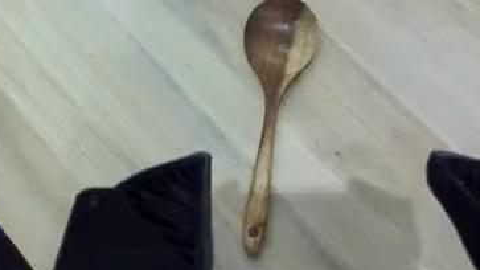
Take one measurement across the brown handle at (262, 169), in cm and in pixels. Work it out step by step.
Physical size ≈ 13.7 cm
Endpoints: (250, 255), (271, 105)
Size in pixels = √((271 - 250)² + (255 - 105)²) = 151 px
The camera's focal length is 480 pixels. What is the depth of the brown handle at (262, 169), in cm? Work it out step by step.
Depth = focal length × physical size / size in pixels = 480 × 13.7 / 151 = 43.5 cm
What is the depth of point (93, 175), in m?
0.47
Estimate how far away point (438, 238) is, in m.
0.42
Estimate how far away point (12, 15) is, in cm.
52.0
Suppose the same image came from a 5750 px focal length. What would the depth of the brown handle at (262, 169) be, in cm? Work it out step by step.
Depth = focal length × physical size / size in pixels = 5750 × 13.7 / 151 = 521.7 cm
